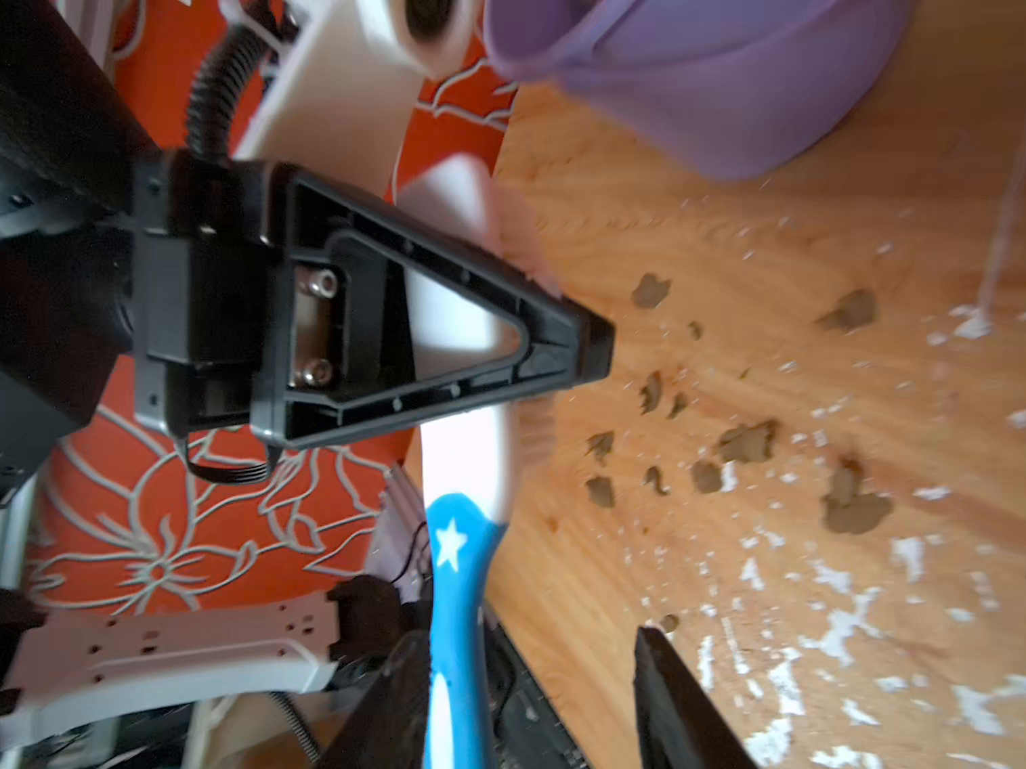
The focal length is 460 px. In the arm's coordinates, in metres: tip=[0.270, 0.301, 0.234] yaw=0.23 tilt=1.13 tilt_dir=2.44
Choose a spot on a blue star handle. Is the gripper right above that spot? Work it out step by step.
Blue star handle: pixel (463, 534)
Spot straight below the gripper: (886, 609)
Gap right in the image ≈ -0.026 m
Gap up in the image ≈ 0.025 m
Image right, in the arm's axes = (cos(yaw), sin(yaw)) = (cos(0.23), sin(0.23)) = (0.974, 0.228)
Image up, in the arm's axes = (-sin(yaw), cos(yaw)) = (-0.228, 0.974)
Move = gap right × image right + gap up × image up = -0.026 × (0.974, 0.228) + 0.025 × (-0.228, 0.974) = (-0.031, 0.018) m
New position = tip + move = (0.270, 0.301) + (-0.031, 0.018) = (0.239, 0.319) m
Length of the move = √((-0.031)² + 0.018²) = 0.036 m
Lined up (within 0.02 m)? 0.036 ≥ 0.02, so no
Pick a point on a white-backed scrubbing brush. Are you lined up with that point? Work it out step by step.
White-backed scrubbing brush: pixel (477, 447)
Spot straight below the gripper: (886, 609)
Gap right in the image ≈ -0.018 m
Gap up in the image ≈ 0.044 m
Image right, in the arm's axes = (cos(yaw), sin(yaw)) = (cos(0.23), sin(0.23)) = (0.974, 0.228)
Image up, in the arm's axes = (-sin(yaw), cos(yaw)) = (-0.228, 0.974)
Move = gap right × image right + gap up × image up = -0.018 × (0.974, 0.228) + 0.044 × (-0.228, 0.974) = (-0.028, 0.039) m
New position = tip + move = (0.270, 0.301) + (-0.028, 0.039) = (0.242, 0.340) m
Length of the move = √((-0.028)² + 0.039²) = 0.048 m
Lined up (within 0.02 m)? 0.048 ≥ 0.02, so no
